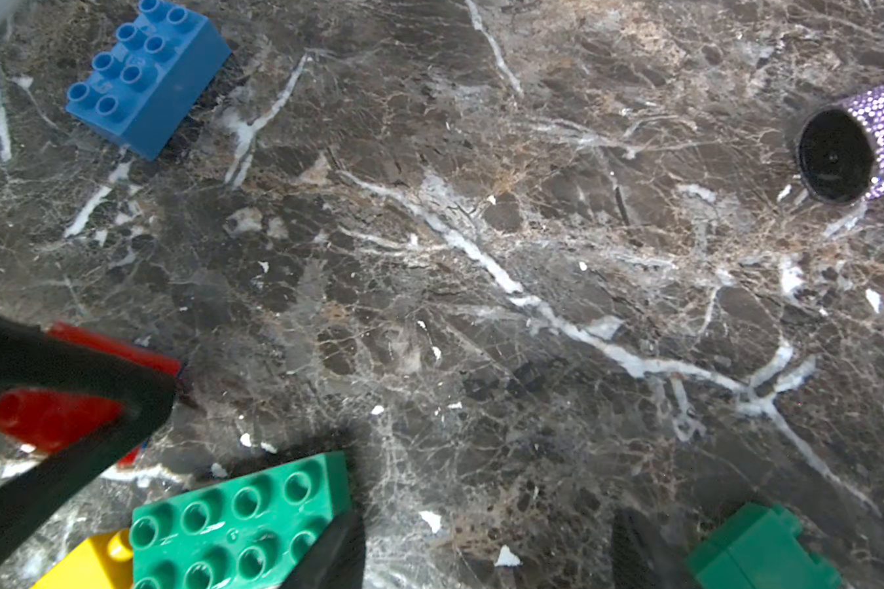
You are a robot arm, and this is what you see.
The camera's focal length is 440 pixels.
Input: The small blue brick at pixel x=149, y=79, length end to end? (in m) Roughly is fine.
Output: Approximately 0.06 metres
